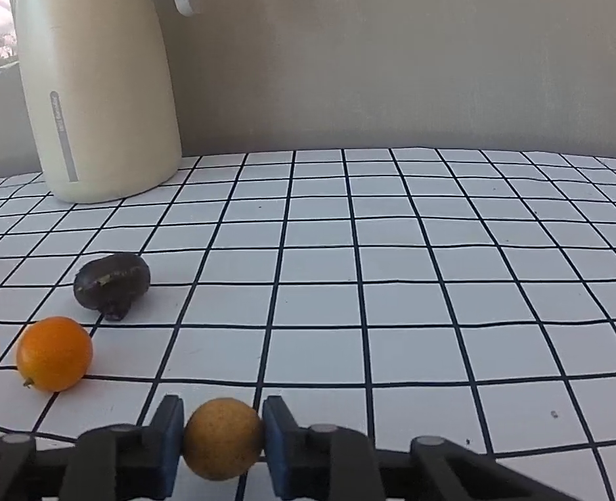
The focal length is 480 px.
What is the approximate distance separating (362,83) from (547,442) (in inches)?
15.02

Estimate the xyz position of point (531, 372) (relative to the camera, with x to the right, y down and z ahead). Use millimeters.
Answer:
(103, 52, 200)

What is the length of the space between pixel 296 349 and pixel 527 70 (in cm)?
39.8

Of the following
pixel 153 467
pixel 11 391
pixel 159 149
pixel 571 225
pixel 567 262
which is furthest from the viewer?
pixel 159 149

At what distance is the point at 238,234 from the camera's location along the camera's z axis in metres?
0.323

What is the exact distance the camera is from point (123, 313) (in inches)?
9.59

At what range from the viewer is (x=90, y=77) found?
0.337 metres

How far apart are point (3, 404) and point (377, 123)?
0.413 m

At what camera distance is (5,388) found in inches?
7.65

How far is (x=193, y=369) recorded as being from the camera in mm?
210

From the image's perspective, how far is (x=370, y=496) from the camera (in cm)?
6.9

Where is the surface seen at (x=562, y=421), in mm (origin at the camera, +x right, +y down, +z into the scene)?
(108, 66, 174)

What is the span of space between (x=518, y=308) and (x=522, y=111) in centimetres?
30.5

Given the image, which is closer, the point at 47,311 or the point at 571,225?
the point at 47,311

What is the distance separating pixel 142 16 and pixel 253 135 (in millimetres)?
176

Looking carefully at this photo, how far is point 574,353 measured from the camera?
0.209m

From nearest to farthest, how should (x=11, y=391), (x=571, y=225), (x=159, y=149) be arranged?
1. (x=11, y=391)
2. (x=571, y=225)
3. (x=159, y=149)

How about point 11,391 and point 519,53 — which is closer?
point 11,391

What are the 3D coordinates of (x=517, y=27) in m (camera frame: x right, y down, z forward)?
(0.217, -0.223, 0.425)

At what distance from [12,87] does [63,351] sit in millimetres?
433

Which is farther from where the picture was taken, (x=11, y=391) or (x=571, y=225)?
(x=571, y=225)

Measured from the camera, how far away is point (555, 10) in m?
0.412

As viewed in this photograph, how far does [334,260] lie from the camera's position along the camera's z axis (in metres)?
0.290
